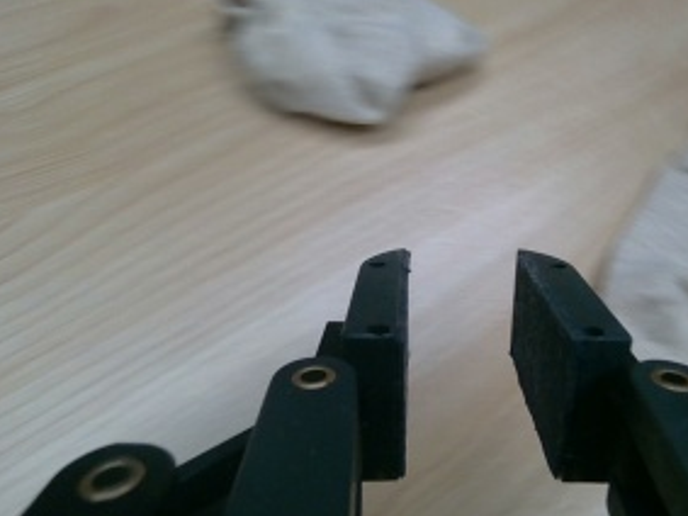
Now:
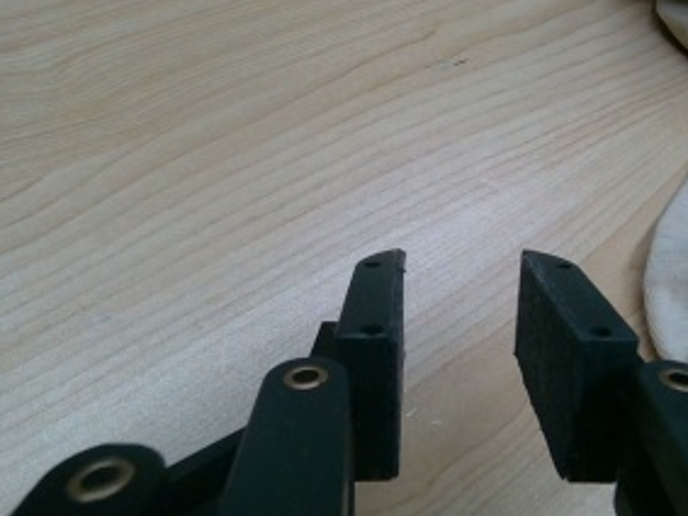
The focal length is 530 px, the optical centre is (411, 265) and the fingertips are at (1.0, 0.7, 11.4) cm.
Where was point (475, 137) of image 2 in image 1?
[439, 163]
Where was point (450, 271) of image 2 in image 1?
[415, 296]
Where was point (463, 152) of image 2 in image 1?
[426, 178]
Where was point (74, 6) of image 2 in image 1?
[52, 46]
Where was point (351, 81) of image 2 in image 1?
[321, 111]
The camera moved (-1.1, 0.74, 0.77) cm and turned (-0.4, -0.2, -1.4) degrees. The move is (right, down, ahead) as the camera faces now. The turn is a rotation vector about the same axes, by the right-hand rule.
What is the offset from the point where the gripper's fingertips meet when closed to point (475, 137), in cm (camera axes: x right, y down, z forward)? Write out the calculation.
In image 1: (439, 163)
Lens distortion: small
Corrected for the turn = (439, 163) rotated by (0.4, 0.2, 1.4) degrees = (443, 160)
Disparity in x = 443 - 475 = -32 px
Pixels from centre = 443 - 411 = 32 px
Depth = (focal length · move right - pixels from centre · move ahead) / disparity = (530 · (-1.1) - 32 · 0.77) / (-32) = (-583 - 24.64) / (-32) = -607.64 / (-32) = 19.0 cm
Right of the camera = (x - centre x) · depth / focal length = (475 - 411) · 19.0 / 530 = 2.3 cm
Down from the camera = (y - centre y) · depth / focal length = (137 - 265) · 19.0 / 530 = -4.6 cm
Offset = (right, down, depth) - fingertips = (2.3, -4.6, 19.0) - (1.0, 0.7, 11.4) = (1.3, -5.3, 7.6) cm
Between the fingers? no
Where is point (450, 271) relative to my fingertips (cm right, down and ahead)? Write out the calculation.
In image 1: (415, 296)
Lens distortion: small
Corrected for the turn = (415, 296) rotated by (0.4, 0.2, 1.4) degrees = (416, 292)
Disparity in x = 416 - 450 = -34 px
Pixels from centre = 416 - 411 = 5 px
Depth = (focal length · move right - pixels from centre · move ahead) / disparity = (530 · (-1.1) - 5 · 0.77) / (-34) = (-583 - 3.85) / (-34) = -586.85 / (-34) = 17.3 cm
Right of the camera = (x - centre x) · depth / focal length = (450 - 411) · 17.3 / 530 = 1.3 cm
Down from the camera = (y - centre y) · depth / focal length = (271 - 265) · 17.3 / 530 = 0.2 cm
Offset = (right, down, depth) - fingertips = (1.3, 0.2, 17.3) - (1.0, 0.7, 11.4) = (0.3, -0.5, 5.9) cm
Between the fingers? no
